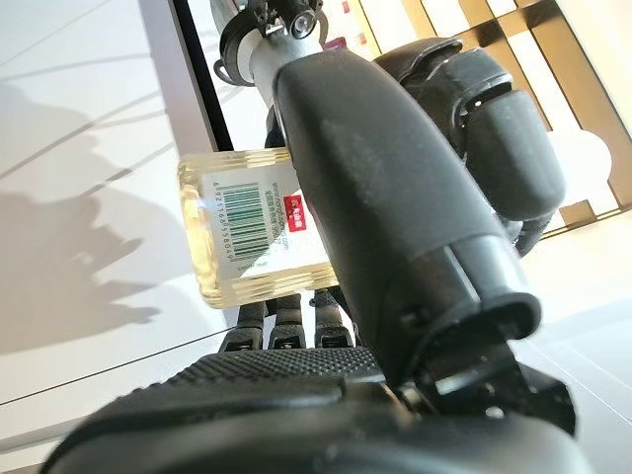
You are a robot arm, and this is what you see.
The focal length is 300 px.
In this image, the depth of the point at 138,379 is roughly 40 cm.
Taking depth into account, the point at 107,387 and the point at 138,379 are 6 cm apart.
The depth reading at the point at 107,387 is 42 cm.
